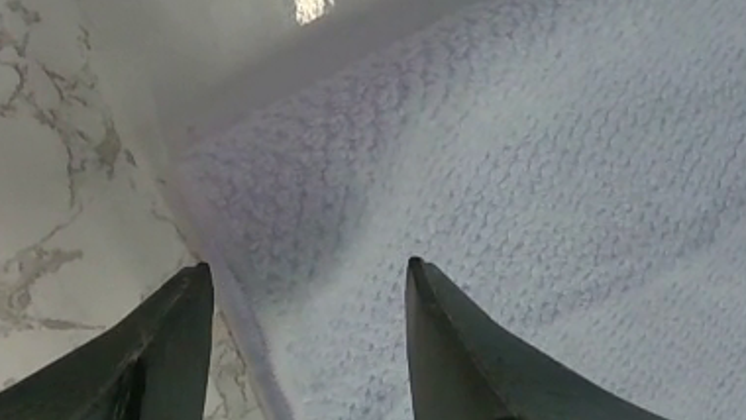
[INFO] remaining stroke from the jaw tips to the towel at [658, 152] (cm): 5.6
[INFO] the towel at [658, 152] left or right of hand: right
